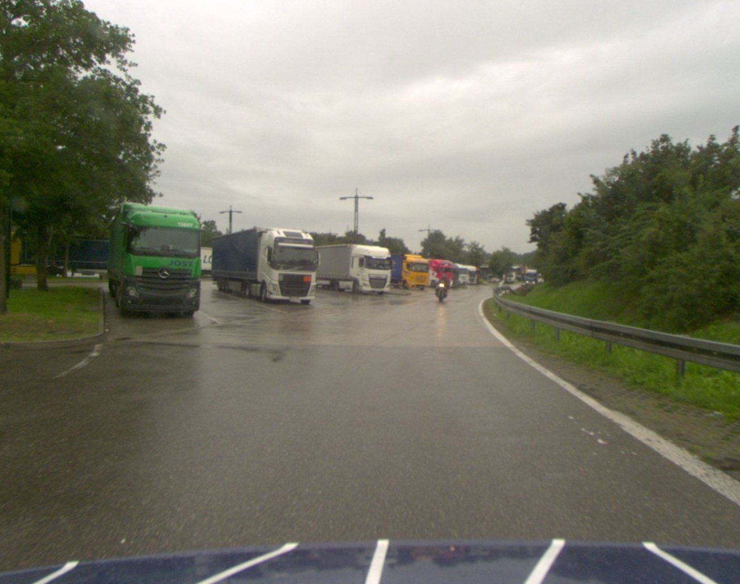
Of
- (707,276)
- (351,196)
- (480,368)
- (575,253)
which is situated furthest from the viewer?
(351,196)

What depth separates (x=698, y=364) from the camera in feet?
20.2

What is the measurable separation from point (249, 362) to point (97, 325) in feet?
23.5

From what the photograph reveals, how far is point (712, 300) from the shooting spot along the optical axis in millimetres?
10571

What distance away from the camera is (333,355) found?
35.1ft

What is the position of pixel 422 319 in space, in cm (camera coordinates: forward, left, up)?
(1884, -193, -102)

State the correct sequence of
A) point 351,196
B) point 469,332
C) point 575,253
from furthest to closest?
point 351,196 > point 575,253 > point 469,332

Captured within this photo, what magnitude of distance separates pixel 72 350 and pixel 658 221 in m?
13.8

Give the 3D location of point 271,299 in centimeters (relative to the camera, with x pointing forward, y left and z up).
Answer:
(2690, 501, -41)

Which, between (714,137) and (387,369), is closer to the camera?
(387,369)

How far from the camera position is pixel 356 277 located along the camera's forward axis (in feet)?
139

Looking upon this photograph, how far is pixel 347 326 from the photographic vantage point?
1660 centimetres

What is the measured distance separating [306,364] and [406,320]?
9350 mm

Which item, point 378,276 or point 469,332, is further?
point 378,276

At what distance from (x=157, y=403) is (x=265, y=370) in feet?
8.05

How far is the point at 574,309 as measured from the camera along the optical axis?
1991 centimetres

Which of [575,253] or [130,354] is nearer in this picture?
[130,354]

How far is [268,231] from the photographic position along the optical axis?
28645 mm

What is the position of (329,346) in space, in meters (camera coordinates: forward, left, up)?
(12.38, 0.94, -1.27)

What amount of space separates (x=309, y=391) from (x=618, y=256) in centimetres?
1136

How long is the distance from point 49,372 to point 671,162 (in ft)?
50.8

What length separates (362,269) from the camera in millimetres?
41526

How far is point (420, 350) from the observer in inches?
450
